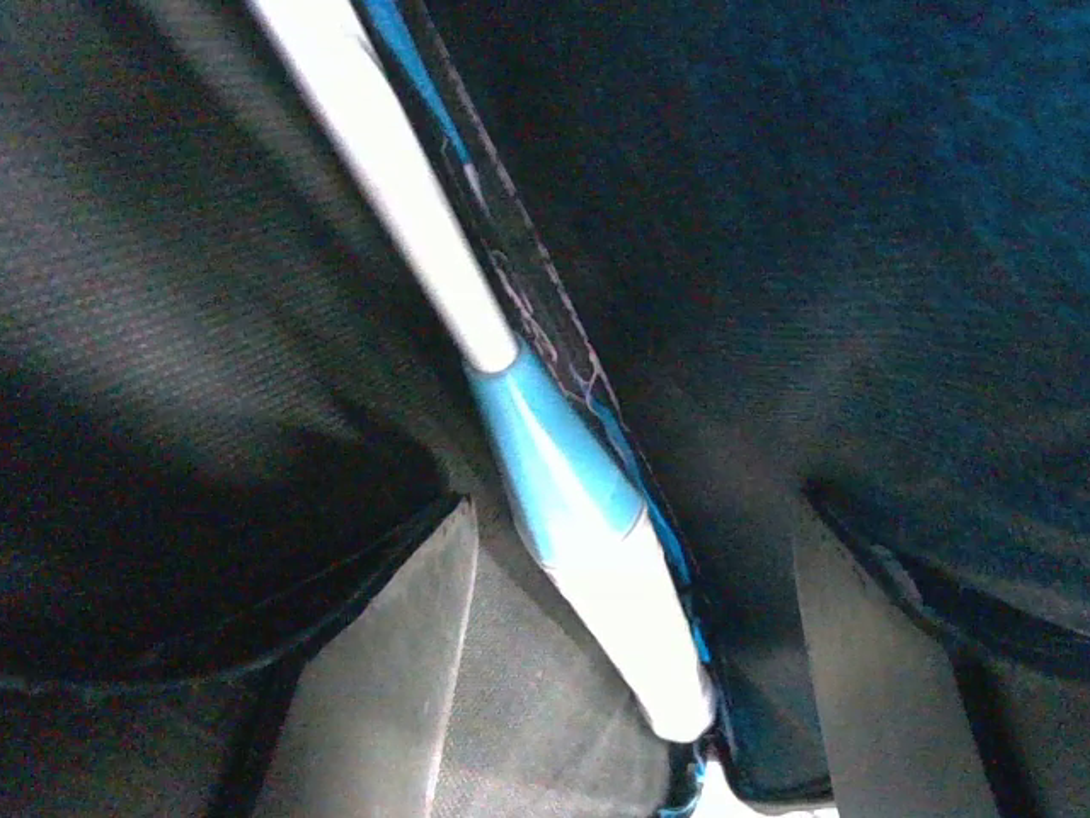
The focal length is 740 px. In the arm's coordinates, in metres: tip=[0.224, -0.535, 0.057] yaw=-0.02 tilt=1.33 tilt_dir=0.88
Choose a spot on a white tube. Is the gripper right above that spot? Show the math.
White tube: at (336, 72)
Going straight down, the gripper lands at: (610, 502)
Gap right in the image ≈ -0.058 m
Gap up in the image ≈ 0.066 m
Image right, in the arm's axes = (cos(yaw), sin(yaw)) = (cos(-0.02), sin(-0.02)) = (1.000, -0.020)
Image up, in the arm's axes = (-sin(yaw), cos(yaw)) = (0.020, 1.000)
Move = gap right × image right + gap up × image up = -0.058 × (1.000, -0.020) + 0.066 × (0.020, 1.000) = (-0.057, 0.067) m
New position = tip + move = (0.224, -0.535) + (-0.057, 0.067) = (0.167, -0.468) m
Distance to move = √((-0.057)² + 0.067²) = 0.088 m
Lined up (within 0.02 m)? 0.088 ≥ 0.02, so no
